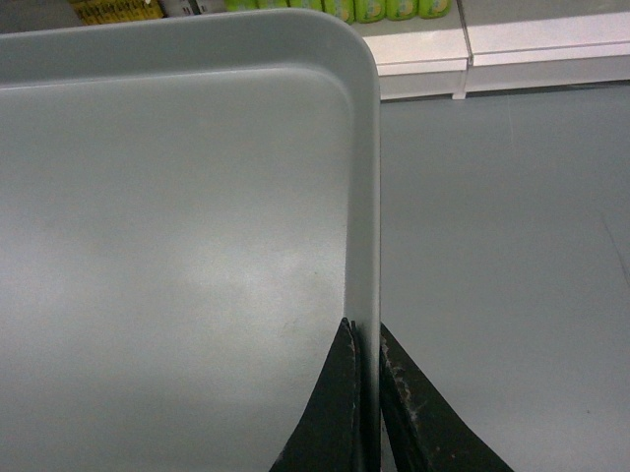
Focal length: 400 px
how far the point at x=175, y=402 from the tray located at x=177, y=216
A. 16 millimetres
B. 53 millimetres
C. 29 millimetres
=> B
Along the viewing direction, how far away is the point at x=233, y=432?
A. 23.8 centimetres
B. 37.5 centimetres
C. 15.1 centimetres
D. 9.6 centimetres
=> D
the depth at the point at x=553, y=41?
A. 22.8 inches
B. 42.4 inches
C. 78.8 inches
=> B
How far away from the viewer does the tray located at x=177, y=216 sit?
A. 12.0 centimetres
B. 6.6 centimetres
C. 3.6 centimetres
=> A
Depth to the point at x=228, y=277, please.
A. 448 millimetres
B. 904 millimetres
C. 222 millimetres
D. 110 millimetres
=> D
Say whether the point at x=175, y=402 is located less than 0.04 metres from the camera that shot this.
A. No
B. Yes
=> A
